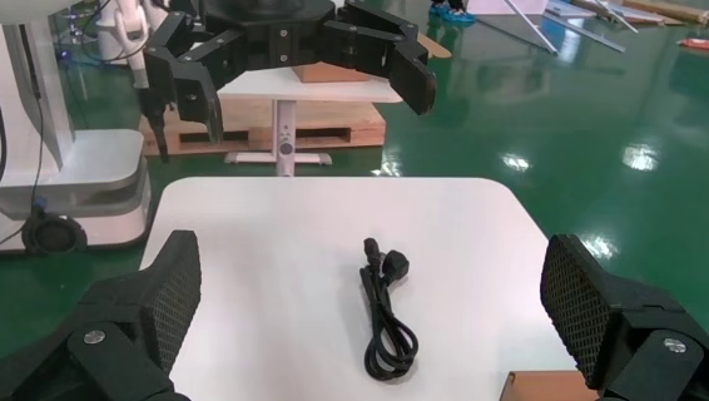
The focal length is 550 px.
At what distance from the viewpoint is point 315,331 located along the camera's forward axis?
61.7 cm

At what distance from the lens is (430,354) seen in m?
0.590

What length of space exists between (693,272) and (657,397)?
2.197 m

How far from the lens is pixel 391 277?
26.50 inches

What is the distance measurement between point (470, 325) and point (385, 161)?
1.997 m

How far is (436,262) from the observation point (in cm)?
72.0

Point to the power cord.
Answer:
(387, 311)

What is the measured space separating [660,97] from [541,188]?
4.887 ft

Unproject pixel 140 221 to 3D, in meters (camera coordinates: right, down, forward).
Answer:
(-0.754, 0.074, 1.908)

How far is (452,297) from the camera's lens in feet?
2.180

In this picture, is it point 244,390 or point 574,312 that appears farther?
point 244,390

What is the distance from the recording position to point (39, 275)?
1.739 m

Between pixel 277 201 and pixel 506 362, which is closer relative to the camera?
pixel 506 362

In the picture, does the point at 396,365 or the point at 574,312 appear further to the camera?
the point at 396,365

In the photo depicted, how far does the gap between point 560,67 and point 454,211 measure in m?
3.300

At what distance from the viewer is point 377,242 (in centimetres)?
73.4

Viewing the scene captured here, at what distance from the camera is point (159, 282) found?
4.59 inches

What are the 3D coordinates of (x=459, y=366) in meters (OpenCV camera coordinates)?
(0.110, 0.176, 0.575)
